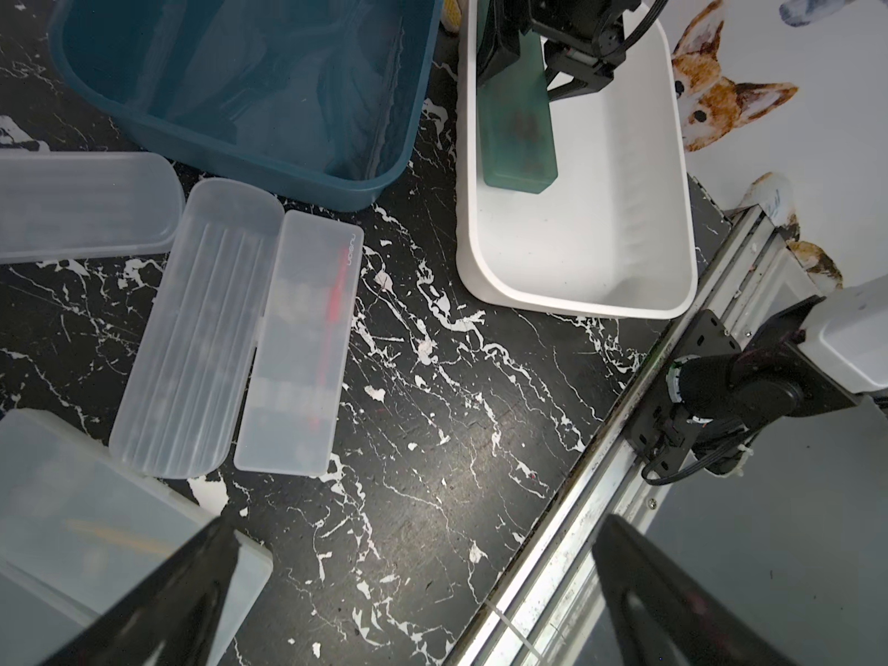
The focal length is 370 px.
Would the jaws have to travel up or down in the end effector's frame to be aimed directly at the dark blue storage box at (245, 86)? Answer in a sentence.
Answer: Shift up.
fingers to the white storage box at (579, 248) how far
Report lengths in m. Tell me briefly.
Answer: About 0.389 metres.
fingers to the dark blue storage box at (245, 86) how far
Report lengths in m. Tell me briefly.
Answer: About 0.385 metres.
